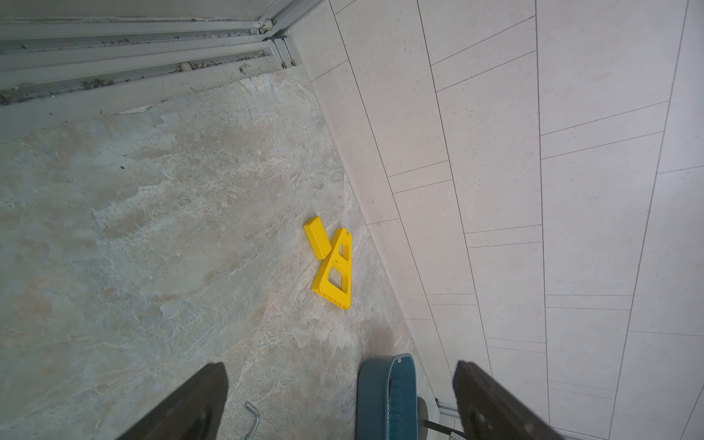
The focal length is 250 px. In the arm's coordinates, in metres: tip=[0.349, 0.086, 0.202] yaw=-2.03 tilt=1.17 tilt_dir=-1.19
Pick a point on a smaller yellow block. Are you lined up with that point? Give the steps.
Smaller yellow block: at (314, 226)
Spot straight below the gripper: (135, 339)
Error right in the image ≈ 0.193 m
Error up in the image ≈ 0.133 m
Image right, in the arm's axes = (cos(yaw), sin(yaw)) = (cos(-2.03), sin(-2.03)) = (-0.443, -0.896)
Image up, in the arm's axes = (-sin(yaw), cos(yaw)) = (0.896, -0.443)
Move = error right × image right + error up × image up = 0.193 × (-0.443, -0.896) + 0.133 × (0.896, -0.443) = (0.034, -0.232) m
Target = tip + move = (0.349, 0.086) + (0.034, -0.232) = (0.383, -0.146) m
Distance to move = √(0.034² + (-0.232)²) = 0.234 m
Lined up (within 0.02 m)? 0.234 ≥ 0.02, so no
